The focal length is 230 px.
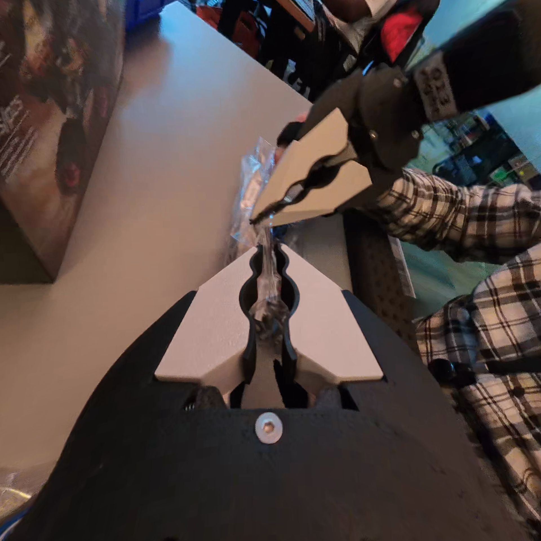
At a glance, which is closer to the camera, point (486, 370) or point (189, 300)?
point (189, 300)

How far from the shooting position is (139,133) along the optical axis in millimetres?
239

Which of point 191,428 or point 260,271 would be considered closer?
point 191,428

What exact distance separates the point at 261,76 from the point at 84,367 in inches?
21.49

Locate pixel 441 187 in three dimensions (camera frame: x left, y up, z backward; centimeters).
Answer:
(-25.1, 12.2, -33.3)

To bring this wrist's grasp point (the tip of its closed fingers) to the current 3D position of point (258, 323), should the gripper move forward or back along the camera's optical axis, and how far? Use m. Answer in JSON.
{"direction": "forward", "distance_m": 0.040}

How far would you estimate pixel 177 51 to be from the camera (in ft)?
1.102

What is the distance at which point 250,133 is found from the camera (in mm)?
346

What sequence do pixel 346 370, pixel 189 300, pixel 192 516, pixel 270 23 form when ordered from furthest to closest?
pixel 270 23 > pixel 189 300 > pixel 346 370 > pixel 192 516

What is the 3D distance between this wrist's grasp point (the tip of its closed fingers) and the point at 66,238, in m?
0.142

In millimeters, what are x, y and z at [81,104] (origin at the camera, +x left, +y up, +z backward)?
(119, 104, -143)

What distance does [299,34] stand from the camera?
3.904 feet

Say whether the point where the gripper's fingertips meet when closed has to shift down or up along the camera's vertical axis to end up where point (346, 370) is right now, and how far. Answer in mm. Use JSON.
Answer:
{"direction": "down", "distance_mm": 44}

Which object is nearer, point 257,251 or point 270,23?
point 257,251

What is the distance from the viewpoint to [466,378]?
0.900ft

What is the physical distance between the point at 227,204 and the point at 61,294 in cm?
17.0

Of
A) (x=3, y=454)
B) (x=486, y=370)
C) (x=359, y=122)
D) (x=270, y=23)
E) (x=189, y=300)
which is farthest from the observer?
(x=270, y=23)

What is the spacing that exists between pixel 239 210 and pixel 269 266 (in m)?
0.068

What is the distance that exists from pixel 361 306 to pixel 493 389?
28.4 centimetres

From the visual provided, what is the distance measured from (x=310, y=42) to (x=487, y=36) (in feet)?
5.819

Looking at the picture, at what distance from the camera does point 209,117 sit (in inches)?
12.20

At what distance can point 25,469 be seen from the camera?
0.116m

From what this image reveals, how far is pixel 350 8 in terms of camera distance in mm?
1254

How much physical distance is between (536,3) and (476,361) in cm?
31.8

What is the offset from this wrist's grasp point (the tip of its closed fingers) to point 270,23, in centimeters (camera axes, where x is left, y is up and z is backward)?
(-0.2, 142.6, -117.2)

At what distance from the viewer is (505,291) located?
0.930ft

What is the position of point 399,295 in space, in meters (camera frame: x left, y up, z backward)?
(-0.192, -0.037, -0.337)
